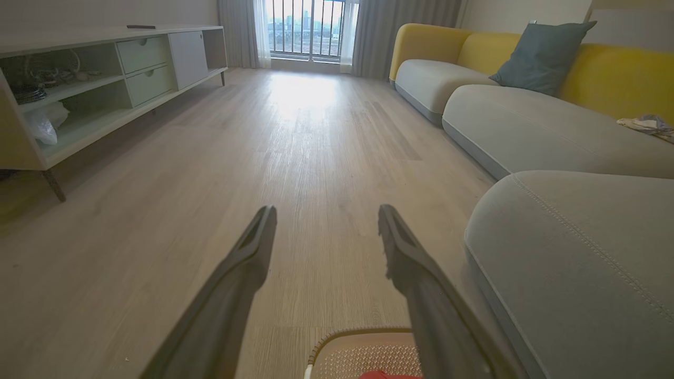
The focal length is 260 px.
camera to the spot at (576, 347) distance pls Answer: 382 mm, roughly.
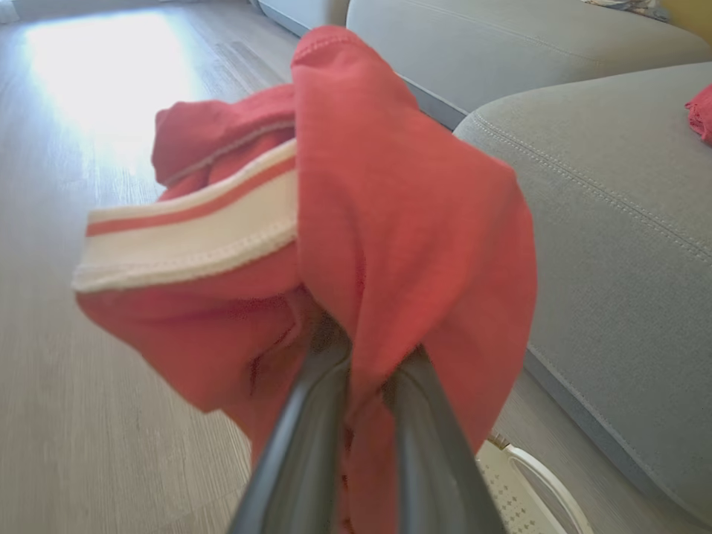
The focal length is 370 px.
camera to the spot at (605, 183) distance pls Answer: 351 mm, roughly.
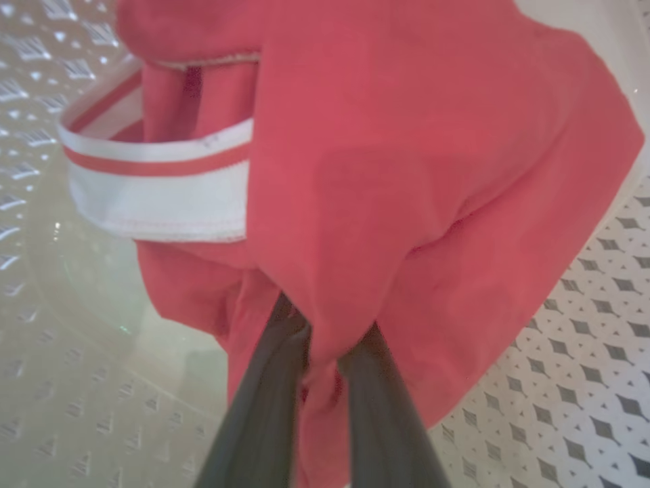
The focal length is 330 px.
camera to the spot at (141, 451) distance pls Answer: 145 mm, roughly.
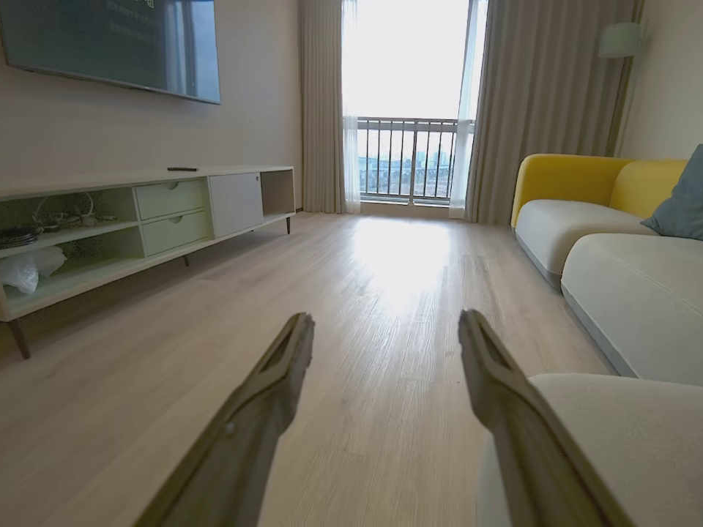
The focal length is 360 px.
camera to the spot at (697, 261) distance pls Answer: 951 mm, roughly.
